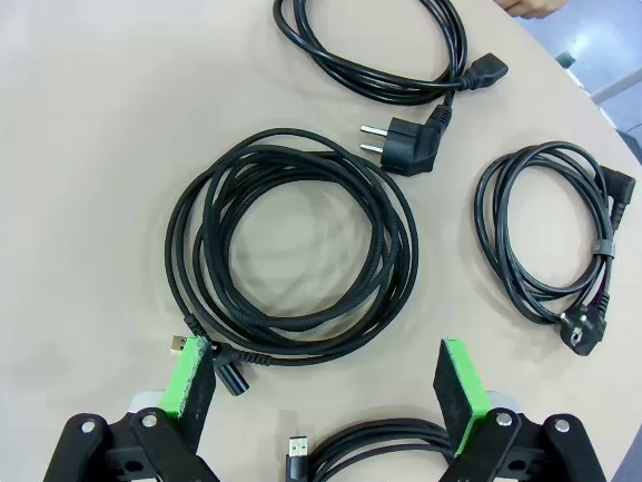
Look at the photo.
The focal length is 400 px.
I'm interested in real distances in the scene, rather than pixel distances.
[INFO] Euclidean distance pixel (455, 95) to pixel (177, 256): 23.9 centimetres
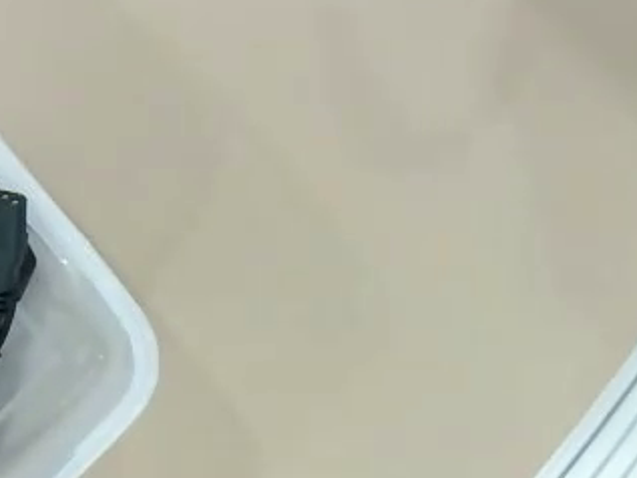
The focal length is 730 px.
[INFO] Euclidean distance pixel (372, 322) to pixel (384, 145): 11.4 centimetres
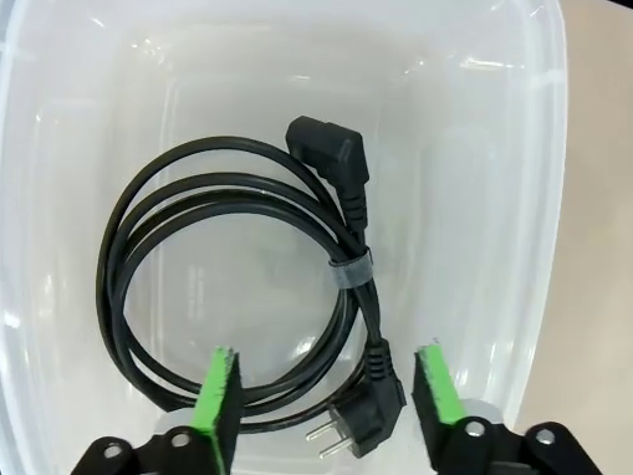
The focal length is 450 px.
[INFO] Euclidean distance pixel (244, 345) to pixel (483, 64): 19.3 centimetres
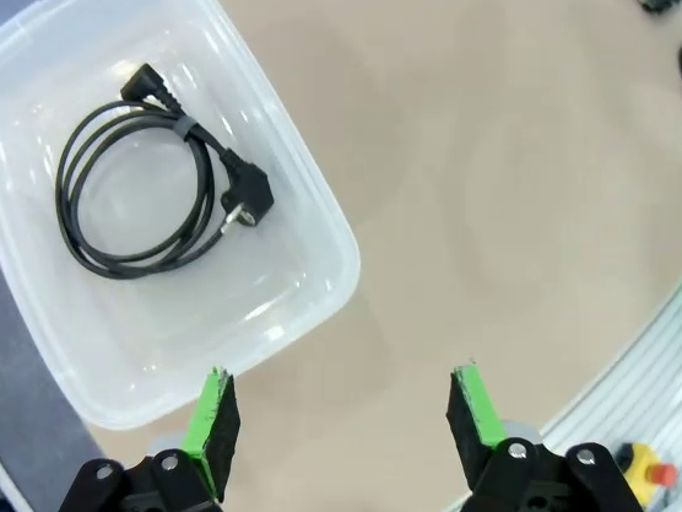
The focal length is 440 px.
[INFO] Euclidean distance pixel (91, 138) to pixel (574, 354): 50.5 centimetres
